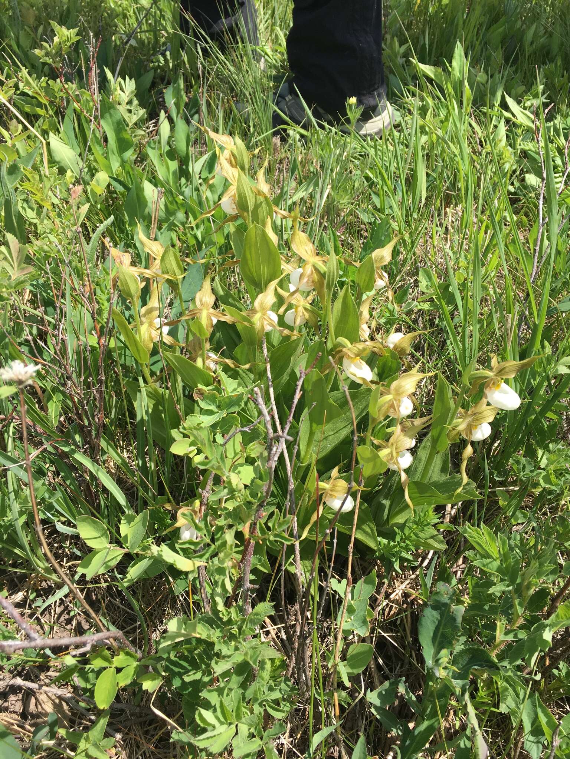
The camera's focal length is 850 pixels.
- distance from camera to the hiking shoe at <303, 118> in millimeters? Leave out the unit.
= 1584
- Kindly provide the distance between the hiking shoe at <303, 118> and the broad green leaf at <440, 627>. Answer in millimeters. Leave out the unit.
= 1086
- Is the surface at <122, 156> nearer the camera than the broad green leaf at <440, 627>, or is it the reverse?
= broad green leaf at <440, 627>
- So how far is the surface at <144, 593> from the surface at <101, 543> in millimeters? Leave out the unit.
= 106
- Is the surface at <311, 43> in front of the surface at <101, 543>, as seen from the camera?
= Nope
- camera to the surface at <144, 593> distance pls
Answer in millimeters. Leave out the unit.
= 884
